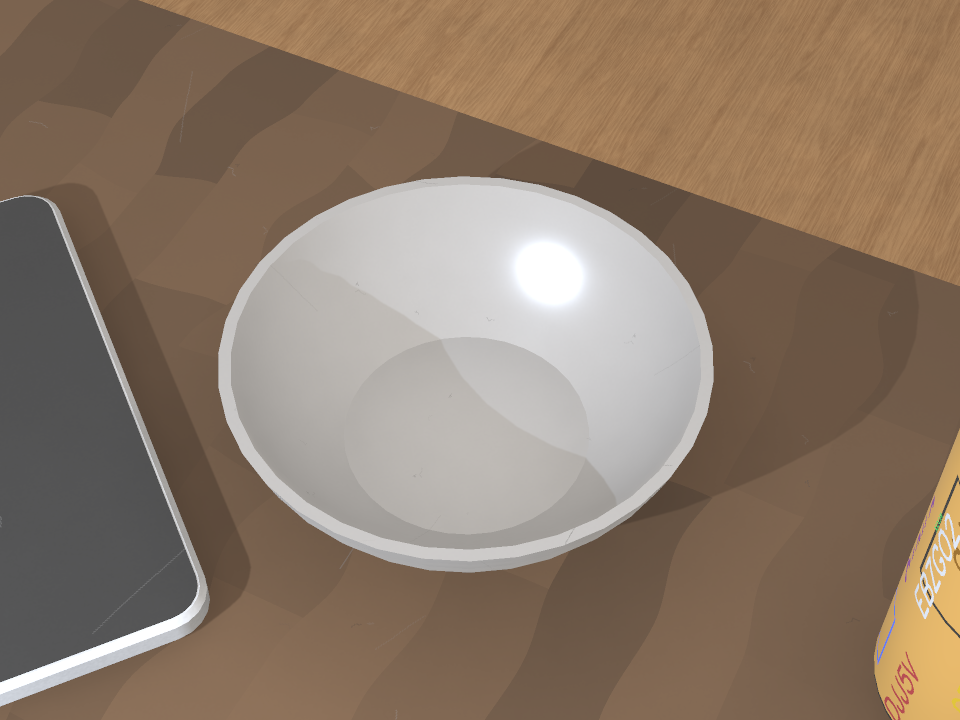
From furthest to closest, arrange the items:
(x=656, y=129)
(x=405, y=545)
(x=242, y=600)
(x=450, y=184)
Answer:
1. (x=656, y=129)
2. (x=450, y=184)
3. (x=242, y=600)
4. (x=405, y=545)

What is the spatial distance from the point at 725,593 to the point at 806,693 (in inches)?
1.22

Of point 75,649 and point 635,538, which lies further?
point 635,538

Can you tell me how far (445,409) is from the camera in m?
0.414

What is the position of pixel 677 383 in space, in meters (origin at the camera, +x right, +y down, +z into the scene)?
(0.049, 0.006, 0.393)

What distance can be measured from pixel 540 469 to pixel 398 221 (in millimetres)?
77

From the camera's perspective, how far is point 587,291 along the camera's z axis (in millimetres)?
421

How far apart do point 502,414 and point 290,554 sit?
0.216 ft

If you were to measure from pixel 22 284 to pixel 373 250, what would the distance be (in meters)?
0.098

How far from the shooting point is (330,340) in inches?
16.44

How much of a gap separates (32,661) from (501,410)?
131 millimetres

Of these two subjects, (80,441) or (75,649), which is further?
(80,441)

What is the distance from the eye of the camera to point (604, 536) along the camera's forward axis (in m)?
0.394

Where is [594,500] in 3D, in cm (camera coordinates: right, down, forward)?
(2.8, 3.4, 38.8)

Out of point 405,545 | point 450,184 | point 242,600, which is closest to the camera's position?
point 405,545

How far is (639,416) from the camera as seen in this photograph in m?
0.401

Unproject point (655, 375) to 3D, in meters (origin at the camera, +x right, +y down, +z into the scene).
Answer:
(0.044, 0.004, 0.402)

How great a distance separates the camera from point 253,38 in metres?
1.840

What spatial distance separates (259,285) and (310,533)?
6.3cm

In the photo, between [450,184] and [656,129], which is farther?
[656,129]

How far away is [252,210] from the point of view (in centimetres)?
46.5

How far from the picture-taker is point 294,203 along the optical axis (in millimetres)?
467

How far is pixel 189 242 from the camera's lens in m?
0.457
